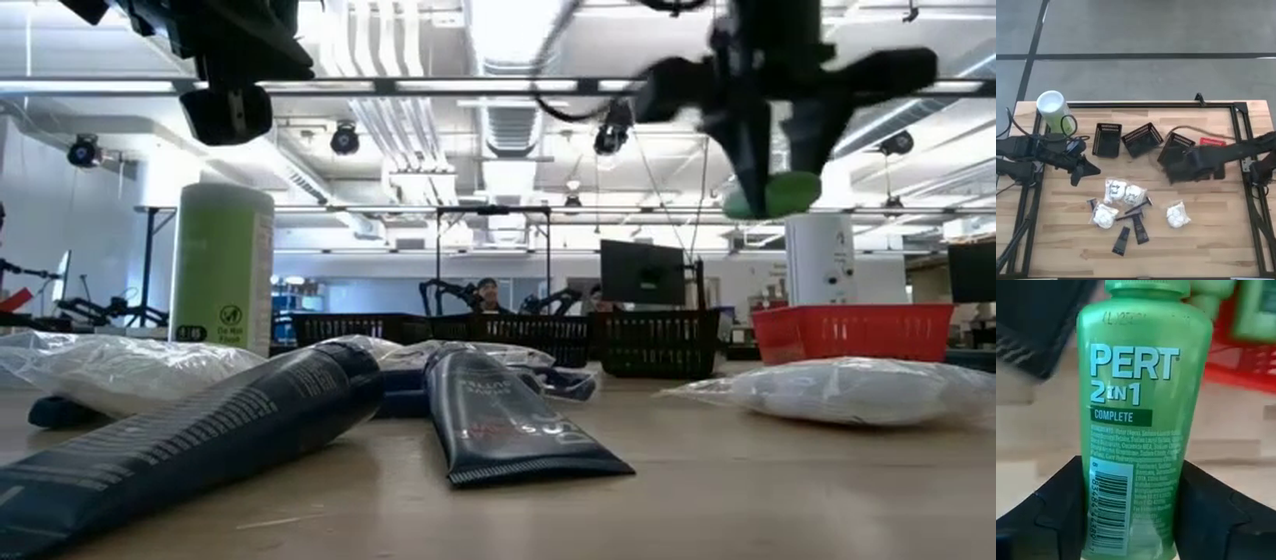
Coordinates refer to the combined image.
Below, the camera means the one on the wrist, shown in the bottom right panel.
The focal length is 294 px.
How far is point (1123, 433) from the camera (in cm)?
7.5
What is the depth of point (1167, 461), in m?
0.079
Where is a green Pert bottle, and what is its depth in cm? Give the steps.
Pixel: (1141, 415)
Edges: (1080, 415), (1192, 415)
Span in the image = 1192 - 1080 = 112 px
Real span ≈ 3.0 cm
Depth = focal length · real span / span in the image = 294 · 3.0 / 112 = 7.9 cm
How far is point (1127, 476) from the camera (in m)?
0.078
